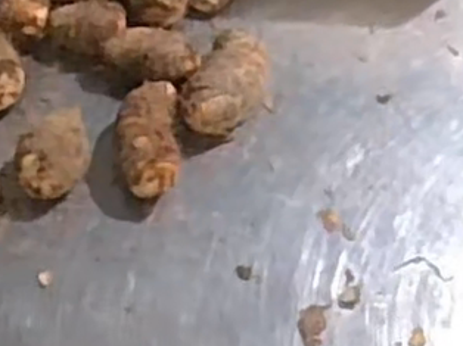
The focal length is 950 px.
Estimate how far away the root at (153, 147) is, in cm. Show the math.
Endpoints: (146, 81), (154, 199)
Physical size ≈ 7.8 cm
Apparent size = √((154 − 146)² + (199 − 81)²) = 118 px
Distance from the camera = focal length × physical size ÷ apparent size = 950 × 7.8 ÷ 118 = 62.8 cm
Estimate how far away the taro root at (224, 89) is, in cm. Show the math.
Endpoints: (225, 29), (224, 137)
Physical size ≈ 7.4 cm
Apparent size = √((225 − 224)² + (137 − 29)²) = 108 px
Distance from the camera = focal length × physical size ÷ apparent size = 950 × 7.4 ÷ 108 = 65.1 cm
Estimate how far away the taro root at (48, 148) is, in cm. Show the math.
Endpoints: (56, 110), (56, 200)
Physical size ≈ 5.9 cm
Apparent size = 200 − 110 = 90 px
Distance from the camera = focal length × physical size ÷ apparent size = 950 × 5.9 ÷ 90 = 62.3 cm
